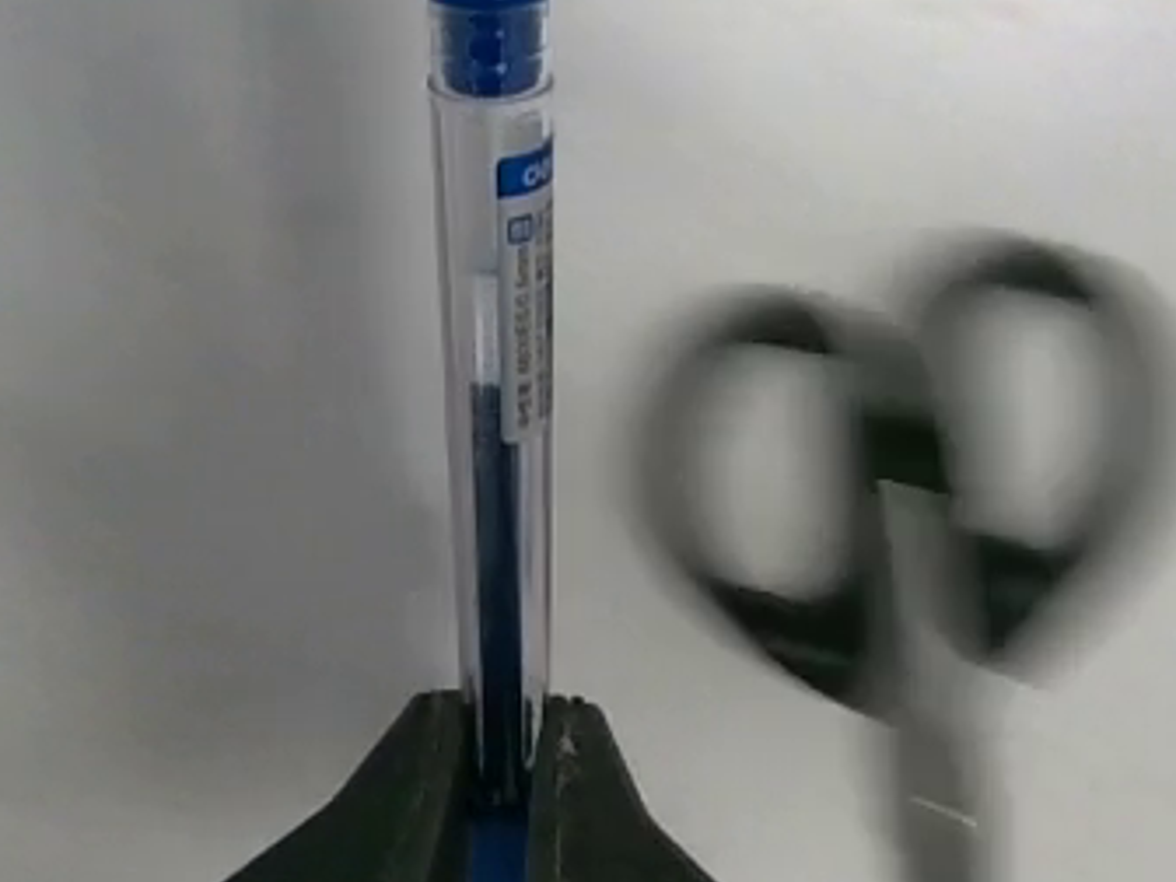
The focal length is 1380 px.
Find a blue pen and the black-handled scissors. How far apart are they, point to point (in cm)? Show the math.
Blue pen: pixel (488, 1), depth ≈ 9.6 cm
Black-handled scissors: pixel (929, 596), depth ≈ 18.7 cm
Difference in the image plane ≈ 7.0 cm
Depth difference = 18.7 - 9.6 = 9.1 cm
Straight-line distance = √(difference in the image plane² + depth difference²) = √(7.0² + 9.1²) = 11.5 cm
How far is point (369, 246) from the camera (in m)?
0.161
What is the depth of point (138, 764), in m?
0.200
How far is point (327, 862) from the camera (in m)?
0.096
